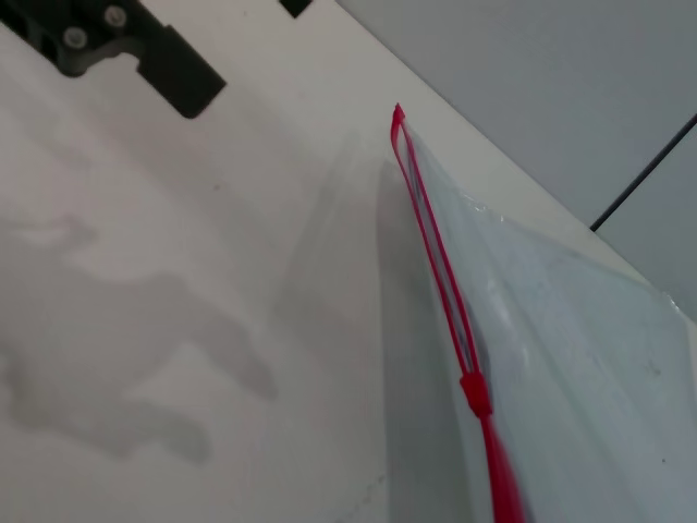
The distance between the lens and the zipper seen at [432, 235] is 36.5 centimetres.
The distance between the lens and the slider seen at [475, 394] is 29.6 centimetres.
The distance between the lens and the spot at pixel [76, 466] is 22.7 centimetres.
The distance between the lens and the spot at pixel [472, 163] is 42.5 centimetres.
